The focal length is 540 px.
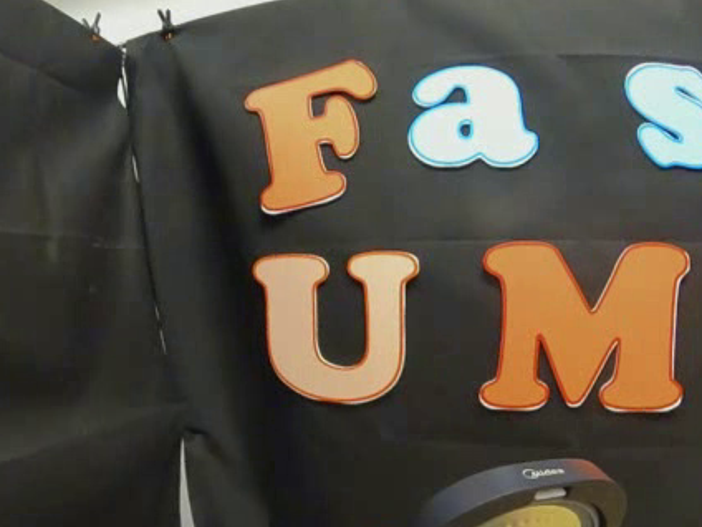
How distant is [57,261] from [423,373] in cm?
67.6

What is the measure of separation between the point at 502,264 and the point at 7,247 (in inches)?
31.70

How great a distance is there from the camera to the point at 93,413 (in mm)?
802

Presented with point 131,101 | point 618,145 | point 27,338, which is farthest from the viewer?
point 131,101

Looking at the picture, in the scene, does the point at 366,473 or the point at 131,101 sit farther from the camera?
the point at 131,101

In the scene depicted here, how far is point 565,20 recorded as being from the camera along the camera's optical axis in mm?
864

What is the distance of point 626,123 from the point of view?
0.814 metres

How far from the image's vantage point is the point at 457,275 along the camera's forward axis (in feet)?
2.907

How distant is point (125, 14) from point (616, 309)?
139.3 cm

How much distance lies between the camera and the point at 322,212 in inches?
38.82

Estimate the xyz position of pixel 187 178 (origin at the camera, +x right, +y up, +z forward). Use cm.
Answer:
(-34.9, 21.8, 110.9)

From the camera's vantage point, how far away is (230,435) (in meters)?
1.045

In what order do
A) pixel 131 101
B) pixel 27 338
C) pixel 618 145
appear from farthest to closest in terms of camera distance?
pixel 131 101, pixel 618 145, pixel 27 338

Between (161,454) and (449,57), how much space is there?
105.5 centimetres

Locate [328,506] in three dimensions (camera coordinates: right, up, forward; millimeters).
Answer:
(-24, -536, 943)

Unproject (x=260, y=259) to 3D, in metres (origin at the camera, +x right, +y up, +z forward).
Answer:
(-0.175, 0.010, 1.023)

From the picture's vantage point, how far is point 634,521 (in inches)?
28.16

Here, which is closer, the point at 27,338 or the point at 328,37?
the point at 27,338

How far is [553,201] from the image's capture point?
84.6 cm

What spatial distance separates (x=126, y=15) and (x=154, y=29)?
10.4 centimetres

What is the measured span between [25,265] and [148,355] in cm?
35.5

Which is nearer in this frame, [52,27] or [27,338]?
[27,338]

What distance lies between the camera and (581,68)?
849mm
